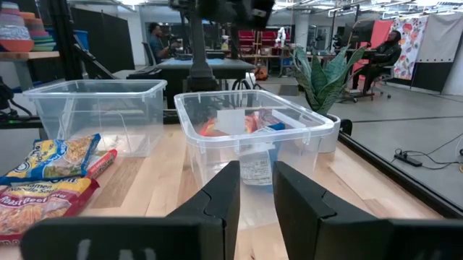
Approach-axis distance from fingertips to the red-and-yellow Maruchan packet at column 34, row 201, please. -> 5.9 in
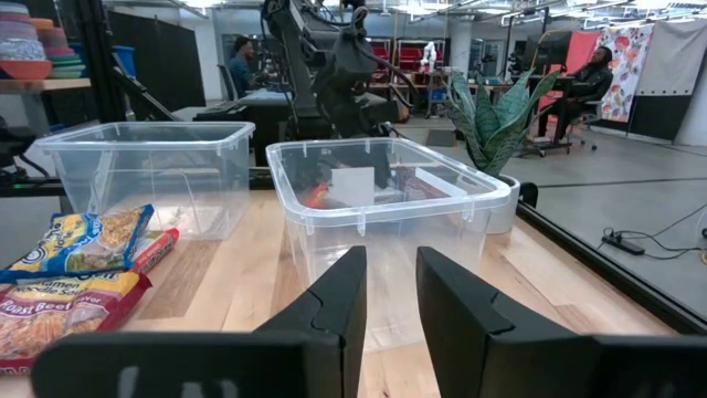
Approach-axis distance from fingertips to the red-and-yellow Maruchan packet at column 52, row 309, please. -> 5.9 in
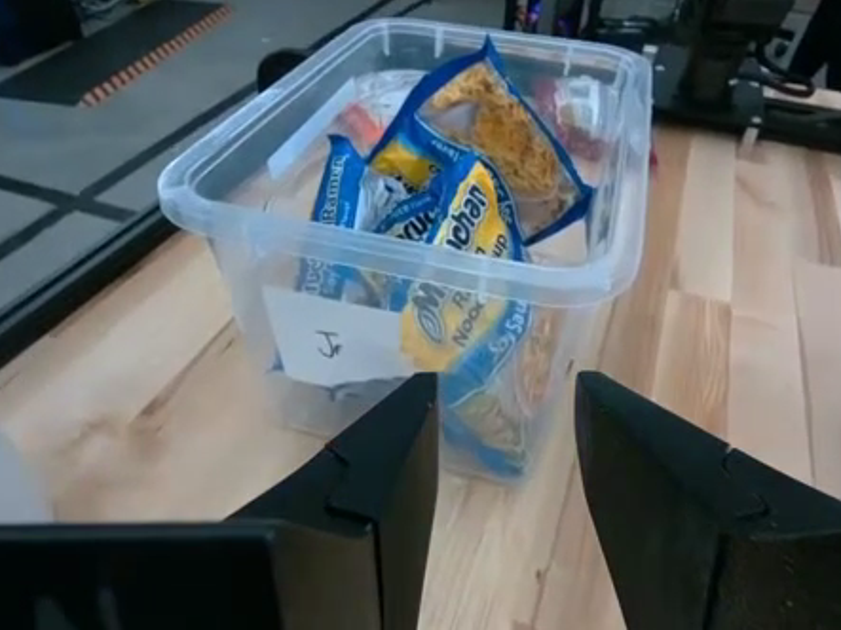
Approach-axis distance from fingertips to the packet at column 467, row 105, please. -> 12.1 in
